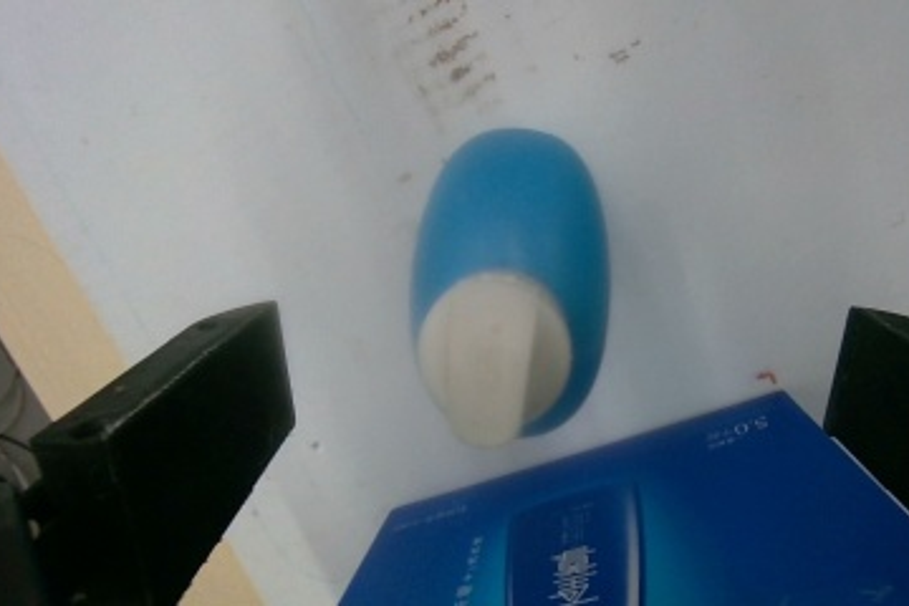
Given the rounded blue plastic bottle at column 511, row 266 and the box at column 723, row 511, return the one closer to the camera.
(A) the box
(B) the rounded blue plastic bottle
B
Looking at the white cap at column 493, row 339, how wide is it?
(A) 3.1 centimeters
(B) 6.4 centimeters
A
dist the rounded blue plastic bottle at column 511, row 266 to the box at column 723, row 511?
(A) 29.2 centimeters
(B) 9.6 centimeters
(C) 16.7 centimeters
C
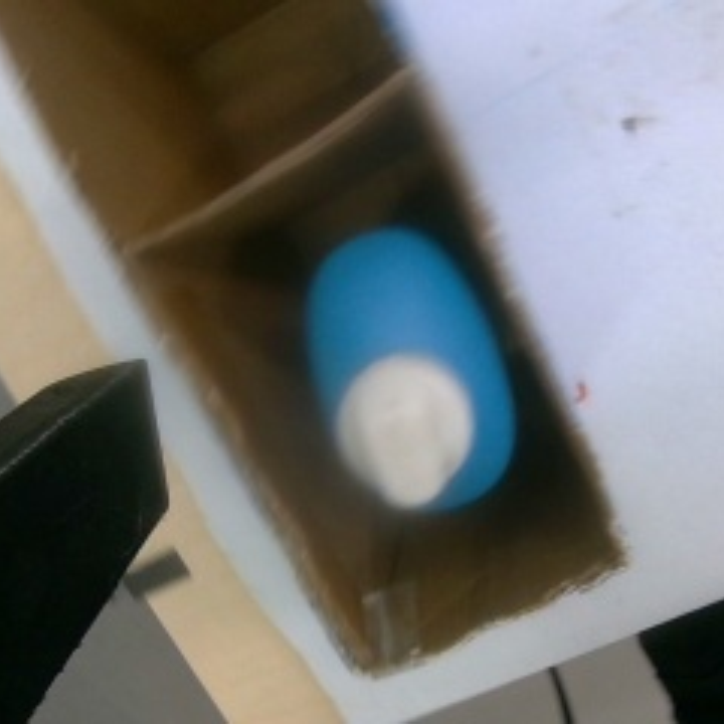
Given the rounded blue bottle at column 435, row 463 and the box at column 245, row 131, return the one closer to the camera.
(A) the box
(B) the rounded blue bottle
B
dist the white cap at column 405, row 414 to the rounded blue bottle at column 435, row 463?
1.4 centimeters
